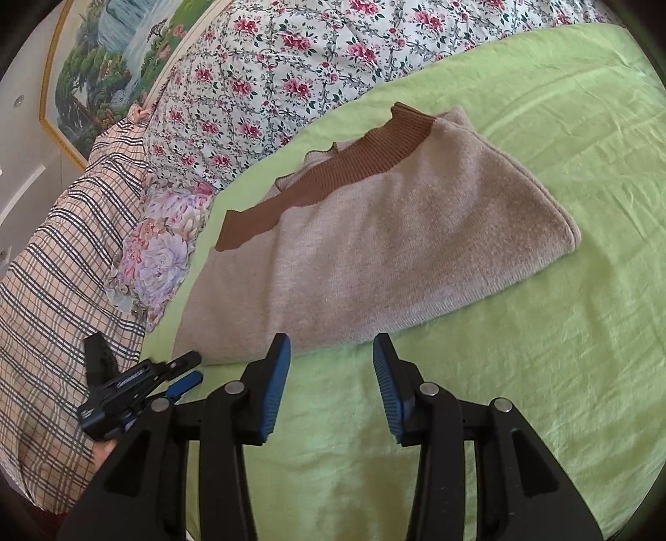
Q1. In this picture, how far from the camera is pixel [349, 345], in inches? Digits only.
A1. 7.5

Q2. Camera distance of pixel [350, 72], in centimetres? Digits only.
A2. 36.0

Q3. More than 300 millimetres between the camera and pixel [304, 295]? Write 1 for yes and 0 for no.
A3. 0

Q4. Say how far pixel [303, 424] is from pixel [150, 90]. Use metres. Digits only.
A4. 1.106

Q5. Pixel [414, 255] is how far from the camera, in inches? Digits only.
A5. 7.3

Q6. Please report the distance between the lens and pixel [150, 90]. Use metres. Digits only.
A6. 0.581

